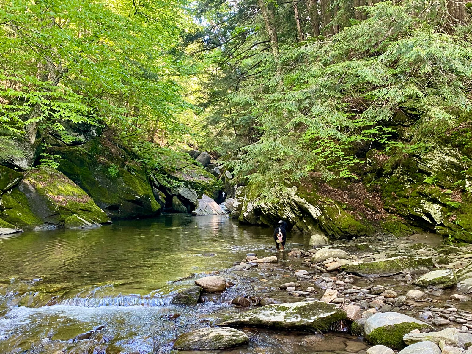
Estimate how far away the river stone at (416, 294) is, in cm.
469.9
